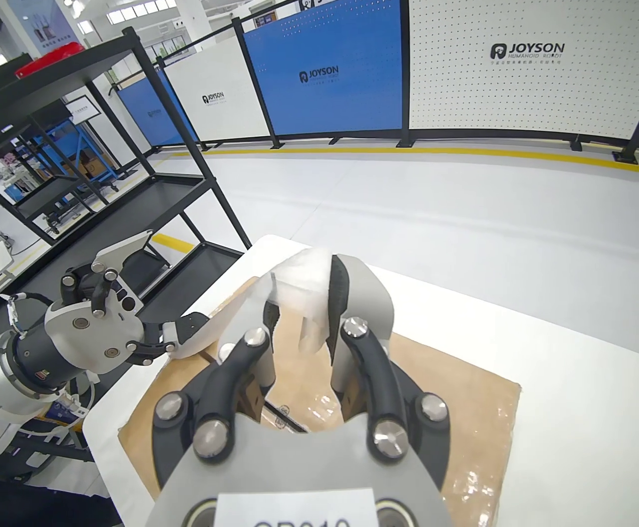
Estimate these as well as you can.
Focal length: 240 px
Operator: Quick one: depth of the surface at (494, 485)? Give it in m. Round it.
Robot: About 0.15 m.
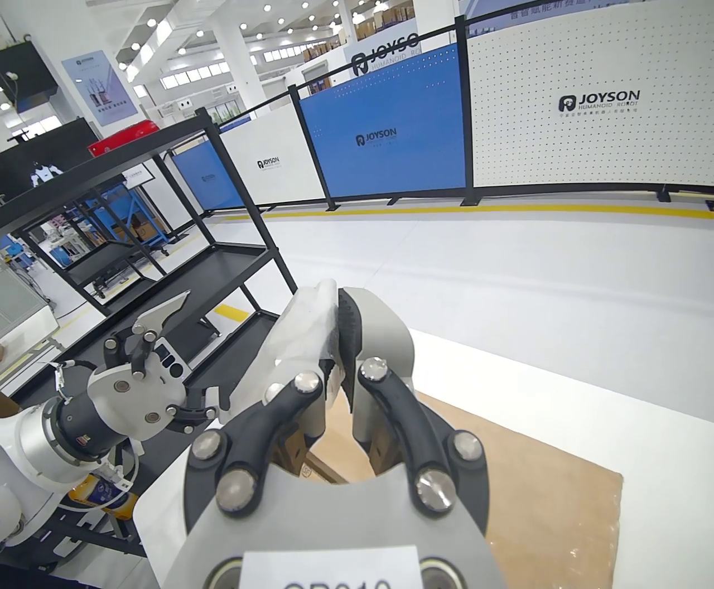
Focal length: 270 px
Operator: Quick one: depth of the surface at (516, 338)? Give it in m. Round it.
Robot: About 1.14 m.
